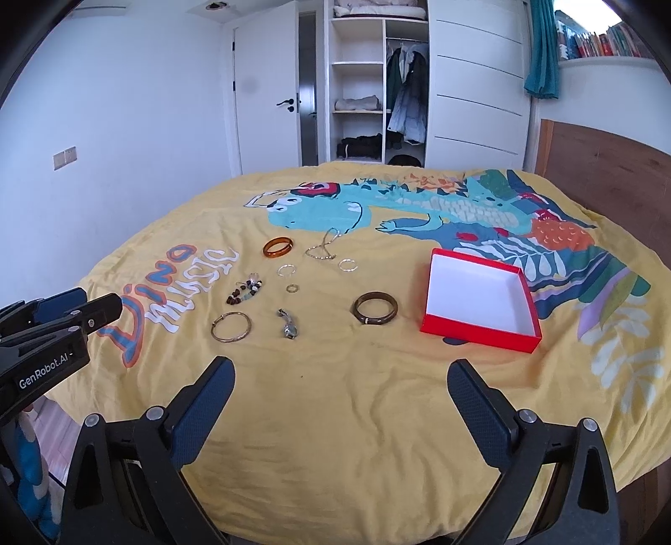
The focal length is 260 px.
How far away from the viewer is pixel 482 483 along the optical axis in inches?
7.67

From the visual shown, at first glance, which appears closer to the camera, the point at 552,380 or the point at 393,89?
the point at 552,380

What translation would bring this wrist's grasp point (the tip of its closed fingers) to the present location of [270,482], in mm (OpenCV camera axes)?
(-77, 174, 82)

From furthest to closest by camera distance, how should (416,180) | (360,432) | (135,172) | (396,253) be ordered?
(135,172) → (416,180) → (396,253) → (360,432)

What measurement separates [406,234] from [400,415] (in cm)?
47.3

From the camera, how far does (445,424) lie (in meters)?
0.26

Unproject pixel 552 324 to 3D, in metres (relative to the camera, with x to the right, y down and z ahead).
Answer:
(0.398, 0.072, 0.363)

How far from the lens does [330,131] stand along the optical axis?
1.53 metres

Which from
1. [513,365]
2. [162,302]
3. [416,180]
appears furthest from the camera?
[416,180]

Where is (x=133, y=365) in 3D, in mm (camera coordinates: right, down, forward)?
(-334, 128, 303)

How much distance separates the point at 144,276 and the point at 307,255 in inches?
16.72

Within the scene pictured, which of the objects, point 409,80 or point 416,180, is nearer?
point 416,180

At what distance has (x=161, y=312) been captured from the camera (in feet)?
1.33

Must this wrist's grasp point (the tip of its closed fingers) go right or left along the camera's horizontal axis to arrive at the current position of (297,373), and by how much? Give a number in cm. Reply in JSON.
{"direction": "left", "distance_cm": 5.9}

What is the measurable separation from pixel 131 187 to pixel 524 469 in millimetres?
1998

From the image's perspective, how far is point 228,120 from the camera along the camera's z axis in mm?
1996

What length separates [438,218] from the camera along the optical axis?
0.73 metres

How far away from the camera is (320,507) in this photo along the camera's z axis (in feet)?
0.63

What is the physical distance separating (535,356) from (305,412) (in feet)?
1.19

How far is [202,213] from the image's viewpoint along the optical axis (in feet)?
2.74

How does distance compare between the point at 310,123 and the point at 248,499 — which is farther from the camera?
the point at 310,123

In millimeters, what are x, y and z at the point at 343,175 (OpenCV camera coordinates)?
(11, -515, 1134)

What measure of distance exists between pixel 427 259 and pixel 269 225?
43.8 centimetres

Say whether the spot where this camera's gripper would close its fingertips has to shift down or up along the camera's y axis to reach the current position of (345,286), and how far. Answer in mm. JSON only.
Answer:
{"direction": "up", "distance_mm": 35}

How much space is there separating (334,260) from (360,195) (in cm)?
44.2

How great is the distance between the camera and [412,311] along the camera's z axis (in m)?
0.42

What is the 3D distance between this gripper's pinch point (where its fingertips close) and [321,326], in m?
0.28
